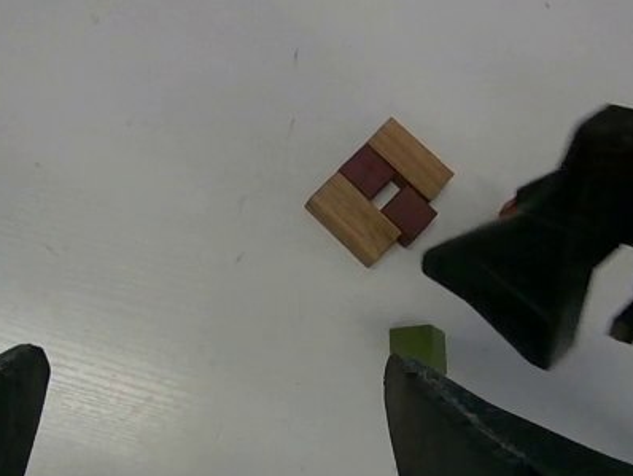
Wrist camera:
If I push the green block near 422,341 from its right side, will it move toward the centre or away from the centre of the photo?
toward the centre
Suppose two grippers wait at opposite side edges of the image. Which one, right or left, has the longer reach to the green block near 422,341?
left
If the gripper swept sideways toward the darker brown block near 366,169, which of its sides, right or left, would the gripper reach last, as seen from the camera?
right
